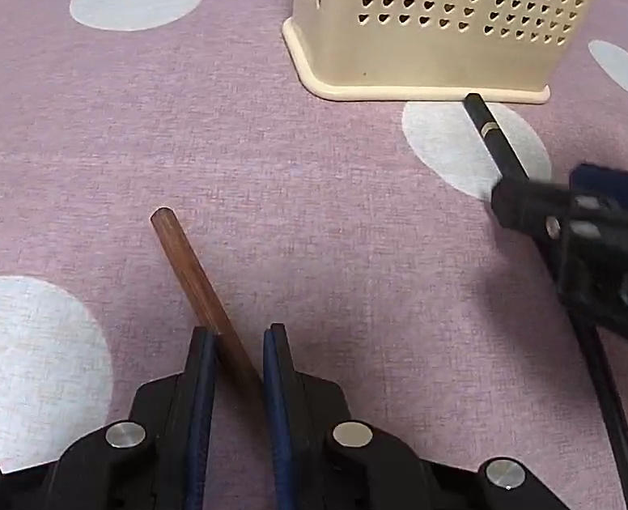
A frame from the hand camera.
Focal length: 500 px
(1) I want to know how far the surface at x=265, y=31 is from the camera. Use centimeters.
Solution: about 21.7 centimeters
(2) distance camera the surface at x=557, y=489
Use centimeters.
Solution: about 12.3 centimeters
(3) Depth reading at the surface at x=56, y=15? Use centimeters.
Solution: about 20.5 centimeters
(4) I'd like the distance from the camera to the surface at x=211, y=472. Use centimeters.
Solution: about 11.3 centimeters
